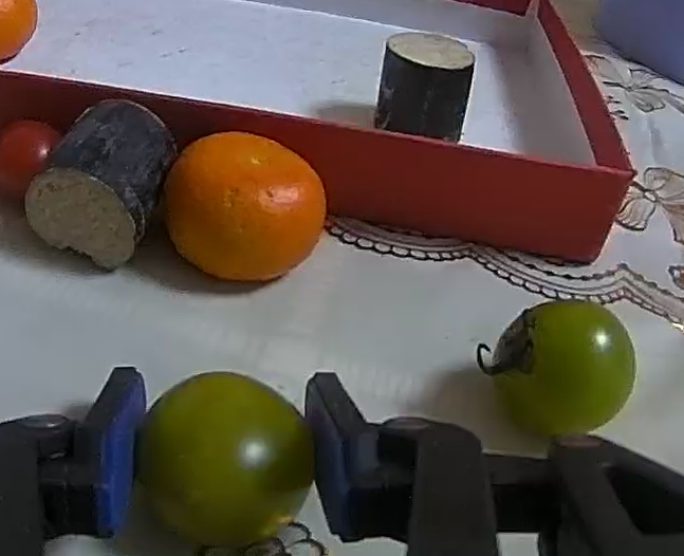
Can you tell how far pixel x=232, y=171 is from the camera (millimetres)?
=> Approximately 203 mm
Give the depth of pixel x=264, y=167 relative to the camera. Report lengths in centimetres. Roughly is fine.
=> Approximately 21 cm
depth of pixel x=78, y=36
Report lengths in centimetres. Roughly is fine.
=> Approximately 33 cm
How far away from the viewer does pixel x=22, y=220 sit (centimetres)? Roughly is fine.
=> Approximately 22 cm
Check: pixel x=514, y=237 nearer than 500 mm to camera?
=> Yep
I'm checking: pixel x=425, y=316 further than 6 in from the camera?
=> Yep
